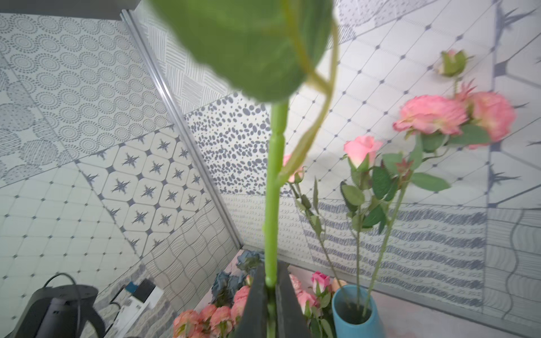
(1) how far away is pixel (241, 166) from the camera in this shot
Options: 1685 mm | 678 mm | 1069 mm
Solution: 678 mm
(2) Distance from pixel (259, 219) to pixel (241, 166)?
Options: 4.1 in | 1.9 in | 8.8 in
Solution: 8.8 in
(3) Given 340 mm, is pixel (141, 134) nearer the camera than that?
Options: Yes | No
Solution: No
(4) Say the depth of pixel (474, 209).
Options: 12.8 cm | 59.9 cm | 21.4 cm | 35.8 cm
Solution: 35.8 cm
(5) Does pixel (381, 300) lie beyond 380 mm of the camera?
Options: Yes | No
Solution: Yes
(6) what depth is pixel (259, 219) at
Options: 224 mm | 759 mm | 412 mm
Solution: 759 mm
